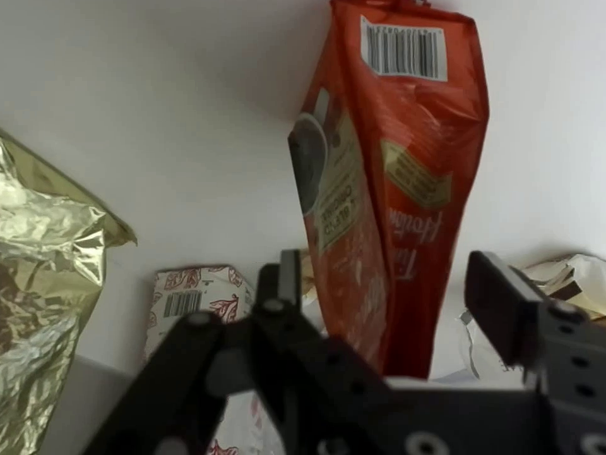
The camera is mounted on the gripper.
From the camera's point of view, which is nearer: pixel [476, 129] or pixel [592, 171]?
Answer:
pixel [476, 129]
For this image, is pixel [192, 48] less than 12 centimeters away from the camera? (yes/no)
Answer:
no
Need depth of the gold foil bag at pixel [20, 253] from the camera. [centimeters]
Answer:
30.3
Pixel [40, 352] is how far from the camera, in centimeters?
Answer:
31.0
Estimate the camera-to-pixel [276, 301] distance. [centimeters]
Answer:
12.4
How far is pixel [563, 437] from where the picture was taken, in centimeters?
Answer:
7.5
